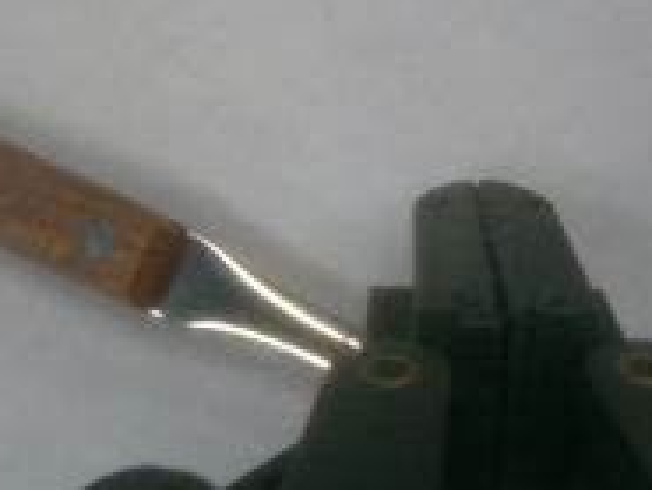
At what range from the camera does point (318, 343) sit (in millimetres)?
114

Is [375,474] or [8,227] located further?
[8,227]

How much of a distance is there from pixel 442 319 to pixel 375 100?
0.055m

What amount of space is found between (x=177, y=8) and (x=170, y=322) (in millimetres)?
51

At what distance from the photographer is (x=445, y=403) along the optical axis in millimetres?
66

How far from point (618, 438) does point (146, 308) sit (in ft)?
0.251

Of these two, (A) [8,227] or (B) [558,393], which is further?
(A) [8,227]

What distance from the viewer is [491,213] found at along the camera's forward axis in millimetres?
89

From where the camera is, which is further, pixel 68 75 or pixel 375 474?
pixel 68 75

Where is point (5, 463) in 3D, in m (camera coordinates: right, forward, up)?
(-0.048, 0.124, -0.033)

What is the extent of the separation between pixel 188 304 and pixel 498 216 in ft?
0.171

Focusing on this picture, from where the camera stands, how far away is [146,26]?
128 mm

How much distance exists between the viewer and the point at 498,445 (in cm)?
7.6

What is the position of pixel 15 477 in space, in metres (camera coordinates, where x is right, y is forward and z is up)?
(-0.046, 0.123, -0.035)

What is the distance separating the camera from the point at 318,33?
4.84 inches

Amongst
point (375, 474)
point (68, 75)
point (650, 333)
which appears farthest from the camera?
point (68, 75)

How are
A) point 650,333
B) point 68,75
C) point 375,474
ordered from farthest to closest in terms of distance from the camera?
point 68,75
point 650,333
point 375,474

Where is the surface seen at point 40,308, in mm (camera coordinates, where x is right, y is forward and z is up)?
(-44, 125, -10)

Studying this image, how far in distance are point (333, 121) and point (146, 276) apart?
0.120ft

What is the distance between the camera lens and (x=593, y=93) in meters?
0.114

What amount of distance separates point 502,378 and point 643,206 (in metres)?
0.051

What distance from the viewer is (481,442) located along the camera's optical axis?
7.6 cm

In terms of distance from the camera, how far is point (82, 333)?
0.406 ft
